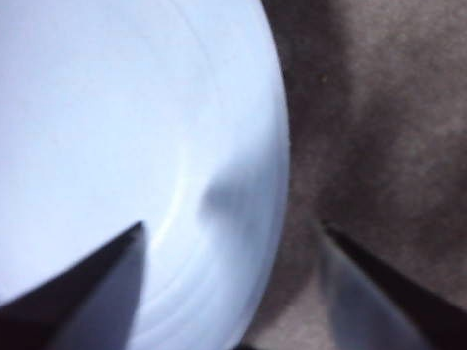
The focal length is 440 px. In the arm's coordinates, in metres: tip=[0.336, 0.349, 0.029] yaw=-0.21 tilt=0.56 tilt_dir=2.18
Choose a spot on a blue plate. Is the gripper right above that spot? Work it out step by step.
Blue plate: at (72, 109)
Spot straight below the gripper: (238, 232)
Error right in the picture ≈ -0.069 m
Error up in the picture ≈ 0.039 m
Picture right, in the arm's axes = (cos(yaw), sin(yaw)) = (cos(-0.21), sin(-0.21)) = (0.978, -0.208)
Picture up, in the arm's axes = (-sin(yaw), cos(yaw)) = (0.208, 0.978)
Move = error right × picture right + error up × picture up = -0.069 × (0.978, -0.208) + 0.039 × (0.208, 0.978) = (-0.059, 0.052) m
Target = tip + move = (0.336, 0.349) + (-0.059, 0.052) = (0.277, 0.401) m
Length of the move = √((-0.059)² + 0.052²) = 0.079 m
Lined up (within 0.02 m)? 0.079 ≥ 0.02, so no
